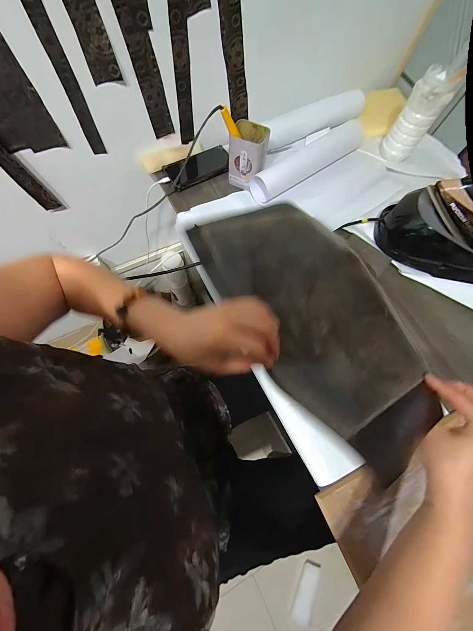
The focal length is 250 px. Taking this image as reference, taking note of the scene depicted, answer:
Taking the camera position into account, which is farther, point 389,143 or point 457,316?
point 389,143

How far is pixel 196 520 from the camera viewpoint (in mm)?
246

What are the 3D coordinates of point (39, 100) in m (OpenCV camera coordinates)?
(-0.344, -0.374, 0.429)

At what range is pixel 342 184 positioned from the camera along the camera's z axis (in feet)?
1.937

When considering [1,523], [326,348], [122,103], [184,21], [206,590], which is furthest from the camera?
[122,103]

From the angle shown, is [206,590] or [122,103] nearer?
[206,590]

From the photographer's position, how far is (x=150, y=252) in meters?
0.869

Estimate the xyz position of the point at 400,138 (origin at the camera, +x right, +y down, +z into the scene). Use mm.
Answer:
(394, -425, 593)

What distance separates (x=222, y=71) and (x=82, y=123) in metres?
0.302

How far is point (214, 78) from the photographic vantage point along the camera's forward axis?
1.675 feet

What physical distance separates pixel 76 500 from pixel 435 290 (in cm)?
64.3

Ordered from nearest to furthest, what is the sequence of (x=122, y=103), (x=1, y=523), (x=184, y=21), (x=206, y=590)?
(x=1, y=523) < (x=206, y=590) < (x=184, y=21) < (x=122, y=103)

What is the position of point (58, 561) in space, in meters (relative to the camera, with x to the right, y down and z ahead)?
(-0.097, 0.134, 0.134)

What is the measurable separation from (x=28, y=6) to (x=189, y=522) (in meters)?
0.685

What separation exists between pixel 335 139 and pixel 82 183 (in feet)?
1.974

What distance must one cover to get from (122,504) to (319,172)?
2.359 ft

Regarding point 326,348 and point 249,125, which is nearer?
point 326,348

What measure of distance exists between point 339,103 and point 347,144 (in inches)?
4.17

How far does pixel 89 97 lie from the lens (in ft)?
1.481

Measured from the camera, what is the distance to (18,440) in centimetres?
16.3

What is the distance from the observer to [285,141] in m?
0.639

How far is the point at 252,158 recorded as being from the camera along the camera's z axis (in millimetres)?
515

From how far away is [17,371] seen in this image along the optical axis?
0.191 meters
